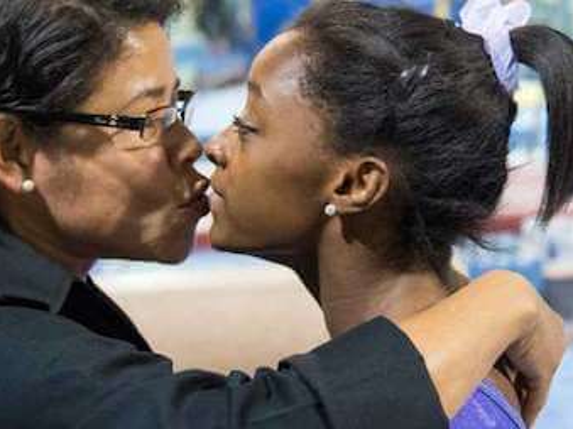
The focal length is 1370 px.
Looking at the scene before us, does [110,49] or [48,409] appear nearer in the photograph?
[48,409]

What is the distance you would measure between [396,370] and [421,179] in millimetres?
282

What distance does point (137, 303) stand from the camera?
2021 mm

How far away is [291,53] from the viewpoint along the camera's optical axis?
124 cm

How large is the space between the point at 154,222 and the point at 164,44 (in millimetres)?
161

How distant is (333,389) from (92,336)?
0.67 ft

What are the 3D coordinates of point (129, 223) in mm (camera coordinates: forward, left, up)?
(1247, 141, -8)

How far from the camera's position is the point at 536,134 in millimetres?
4505

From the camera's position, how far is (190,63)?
6918mm

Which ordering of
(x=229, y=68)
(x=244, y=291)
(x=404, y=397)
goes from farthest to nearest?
1. (x=229, y=68)
2. (x=244, y=291)
3. (x=404, y=397)

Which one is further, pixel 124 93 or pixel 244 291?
pixel 244 291

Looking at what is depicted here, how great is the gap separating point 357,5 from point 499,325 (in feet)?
1.09

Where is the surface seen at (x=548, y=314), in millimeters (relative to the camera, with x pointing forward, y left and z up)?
(1237, -240, -92)

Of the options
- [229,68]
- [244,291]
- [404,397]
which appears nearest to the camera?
[404,397]

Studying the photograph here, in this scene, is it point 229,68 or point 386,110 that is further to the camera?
point 229,68

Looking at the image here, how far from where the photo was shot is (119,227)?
1.24m

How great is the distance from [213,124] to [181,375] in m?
4.79

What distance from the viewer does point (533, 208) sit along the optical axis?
14.0 feet

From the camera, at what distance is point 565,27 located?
5.05m

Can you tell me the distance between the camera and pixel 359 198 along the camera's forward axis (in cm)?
121

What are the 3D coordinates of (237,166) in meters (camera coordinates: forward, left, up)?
(1.24, 0.04, 0.04)

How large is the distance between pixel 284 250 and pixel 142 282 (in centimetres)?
84

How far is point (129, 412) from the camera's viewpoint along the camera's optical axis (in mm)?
958
